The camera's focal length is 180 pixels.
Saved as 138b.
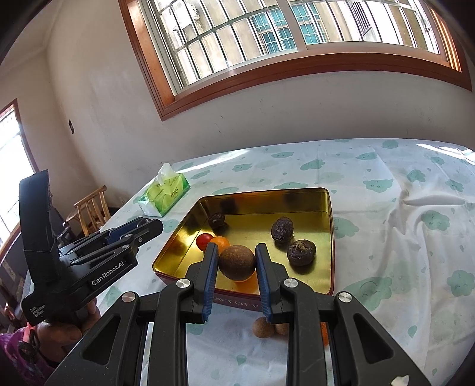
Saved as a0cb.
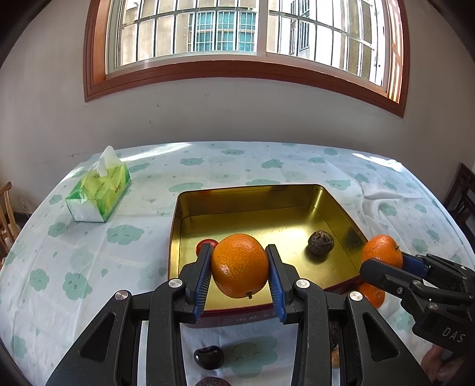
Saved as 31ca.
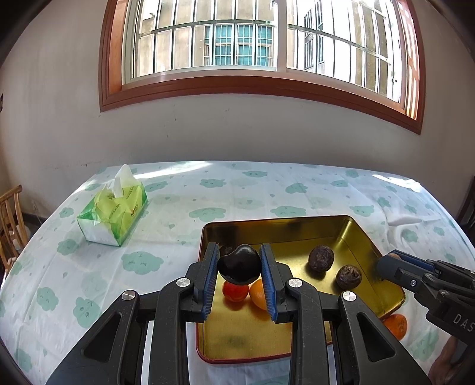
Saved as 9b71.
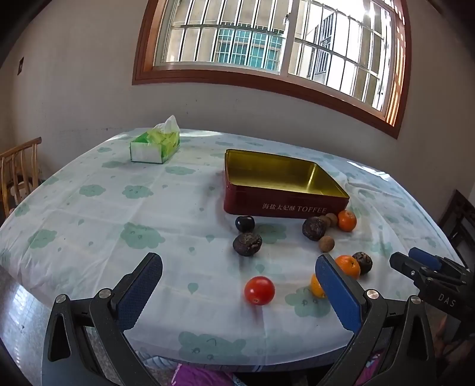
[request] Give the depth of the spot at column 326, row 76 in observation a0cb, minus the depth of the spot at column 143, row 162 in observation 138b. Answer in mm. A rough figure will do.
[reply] -675 millimeters
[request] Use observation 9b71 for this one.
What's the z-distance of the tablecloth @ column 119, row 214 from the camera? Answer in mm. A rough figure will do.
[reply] Approximately 242 millimeters
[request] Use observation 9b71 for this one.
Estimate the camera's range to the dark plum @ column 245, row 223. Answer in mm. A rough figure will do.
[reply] Approximately 249 millimeters
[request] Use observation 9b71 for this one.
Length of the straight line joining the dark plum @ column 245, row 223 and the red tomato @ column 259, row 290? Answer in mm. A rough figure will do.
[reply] Approximately 106 millimeters
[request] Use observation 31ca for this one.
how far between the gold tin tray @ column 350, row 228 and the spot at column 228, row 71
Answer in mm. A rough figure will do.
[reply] Approximately 656 millimeters
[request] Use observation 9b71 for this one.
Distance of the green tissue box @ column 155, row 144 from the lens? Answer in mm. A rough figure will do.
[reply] Approximately 384 millimeters
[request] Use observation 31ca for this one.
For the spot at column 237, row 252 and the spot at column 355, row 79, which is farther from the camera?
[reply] The spot at column 355, row 79
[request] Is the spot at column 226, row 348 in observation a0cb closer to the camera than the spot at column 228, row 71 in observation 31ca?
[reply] Yes
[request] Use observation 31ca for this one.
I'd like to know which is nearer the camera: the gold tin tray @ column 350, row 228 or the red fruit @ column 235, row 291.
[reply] The red fruit
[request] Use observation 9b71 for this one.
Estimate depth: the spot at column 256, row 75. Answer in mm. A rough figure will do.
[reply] Approximately 678 millimeters
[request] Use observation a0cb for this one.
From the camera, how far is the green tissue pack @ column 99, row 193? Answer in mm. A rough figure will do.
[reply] Approximately 250 millimeters
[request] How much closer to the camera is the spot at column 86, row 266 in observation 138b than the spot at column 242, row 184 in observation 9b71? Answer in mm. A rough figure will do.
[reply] 287 millimeters
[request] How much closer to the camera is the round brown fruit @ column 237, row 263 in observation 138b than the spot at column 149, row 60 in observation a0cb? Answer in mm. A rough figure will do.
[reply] 451 millimeters
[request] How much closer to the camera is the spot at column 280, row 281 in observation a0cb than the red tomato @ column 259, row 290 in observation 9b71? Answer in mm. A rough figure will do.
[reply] 77 millimeters
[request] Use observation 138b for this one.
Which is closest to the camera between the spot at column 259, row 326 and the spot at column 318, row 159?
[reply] The spot at column 259, row 326
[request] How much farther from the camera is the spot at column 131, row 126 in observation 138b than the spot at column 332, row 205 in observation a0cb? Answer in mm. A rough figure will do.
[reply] 762 millimeters
